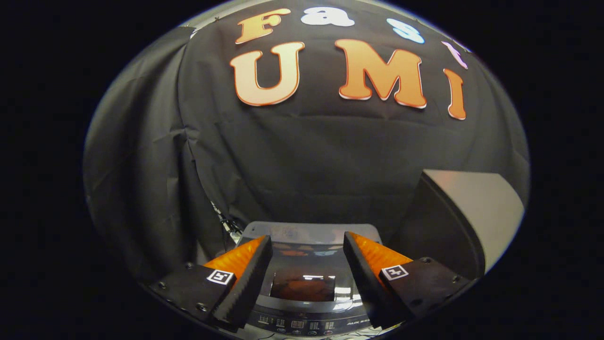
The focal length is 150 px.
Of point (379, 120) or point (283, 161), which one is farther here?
point (283, 161)

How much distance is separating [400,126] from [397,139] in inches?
2.41

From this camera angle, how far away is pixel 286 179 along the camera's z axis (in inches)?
26.59

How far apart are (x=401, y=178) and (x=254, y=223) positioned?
61.9 centimetres

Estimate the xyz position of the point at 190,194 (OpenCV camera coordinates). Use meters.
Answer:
(-0.596, 0.128, 0.604)

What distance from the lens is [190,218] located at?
0.62 m

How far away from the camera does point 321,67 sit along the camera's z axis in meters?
0.41

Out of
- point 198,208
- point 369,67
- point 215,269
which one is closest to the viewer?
point 215,269

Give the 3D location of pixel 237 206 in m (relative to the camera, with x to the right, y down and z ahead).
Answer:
(-0.406, 0.225, 0.808)

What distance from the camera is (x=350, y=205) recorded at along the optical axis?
2.262 feet

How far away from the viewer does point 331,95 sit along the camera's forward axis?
0.47m

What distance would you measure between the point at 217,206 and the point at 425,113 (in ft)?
3.73

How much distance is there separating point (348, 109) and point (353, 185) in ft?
1.19

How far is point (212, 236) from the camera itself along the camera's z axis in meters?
0.74

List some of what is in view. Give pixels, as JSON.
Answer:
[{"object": "dark window", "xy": [303, 288]}, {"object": "control panel", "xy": [302, 325]}, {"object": "tall box", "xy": [467, 212]}, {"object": "lid", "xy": [302, 264]}]

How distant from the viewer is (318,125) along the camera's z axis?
0.54 metres

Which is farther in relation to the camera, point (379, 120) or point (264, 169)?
point (264, 169)

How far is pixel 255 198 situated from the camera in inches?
30.37
